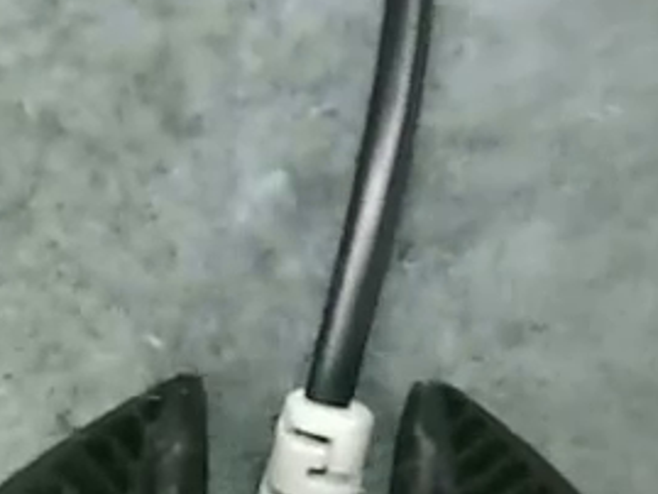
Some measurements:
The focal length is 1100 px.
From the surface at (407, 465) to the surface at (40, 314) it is 0.041 m.
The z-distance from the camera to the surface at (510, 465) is 0.109 m.
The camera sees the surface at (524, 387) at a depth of 0.125 m.
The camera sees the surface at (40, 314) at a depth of 0.115 m.
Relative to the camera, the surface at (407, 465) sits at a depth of 0.112 m.
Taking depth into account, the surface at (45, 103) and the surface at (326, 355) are 0.038 m apart.
